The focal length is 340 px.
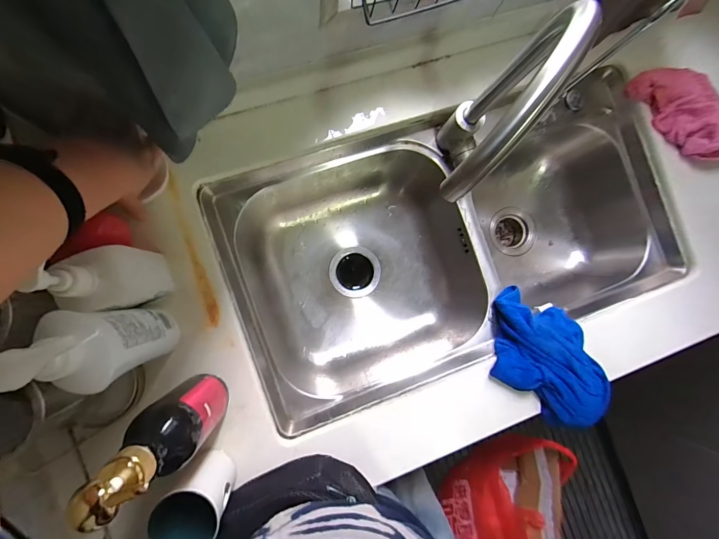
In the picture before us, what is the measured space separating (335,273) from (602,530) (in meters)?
1.602

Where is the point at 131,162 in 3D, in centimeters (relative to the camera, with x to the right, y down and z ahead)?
(-23.7, -11.2, 35.5)

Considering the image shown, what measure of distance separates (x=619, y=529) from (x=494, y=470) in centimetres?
104.2

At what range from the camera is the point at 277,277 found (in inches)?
27.09

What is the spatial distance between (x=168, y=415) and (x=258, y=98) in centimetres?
42.3

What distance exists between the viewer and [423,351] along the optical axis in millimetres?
627

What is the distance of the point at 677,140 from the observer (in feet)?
1.765

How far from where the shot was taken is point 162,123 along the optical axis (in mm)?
309

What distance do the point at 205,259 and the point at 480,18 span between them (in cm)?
52.4

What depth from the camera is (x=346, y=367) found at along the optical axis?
697mm

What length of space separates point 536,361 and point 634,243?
312mm

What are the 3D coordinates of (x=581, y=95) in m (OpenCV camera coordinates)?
(0.385, -0.303, 0.592)

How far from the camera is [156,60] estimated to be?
25.4cm

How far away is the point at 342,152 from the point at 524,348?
413 millimetres

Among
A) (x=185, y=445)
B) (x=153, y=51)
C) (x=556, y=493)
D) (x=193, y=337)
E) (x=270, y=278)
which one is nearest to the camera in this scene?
(x=153, y=51)

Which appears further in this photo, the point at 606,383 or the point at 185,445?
the point at 606,383

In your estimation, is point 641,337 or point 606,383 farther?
point 641,337

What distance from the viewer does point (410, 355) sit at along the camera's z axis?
2.096 feet

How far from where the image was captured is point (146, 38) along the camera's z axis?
0.782 ft

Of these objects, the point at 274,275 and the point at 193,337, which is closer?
the point at 193,337

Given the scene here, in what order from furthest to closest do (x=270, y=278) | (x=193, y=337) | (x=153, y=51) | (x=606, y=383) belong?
(x=270, y=278) > (x=606, y=383) > (x=193, y=337) > (x=153, y=51)

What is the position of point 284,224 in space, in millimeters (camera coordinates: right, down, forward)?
(-153, -92, 693)

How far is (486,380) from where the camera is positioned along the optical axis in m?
0.526
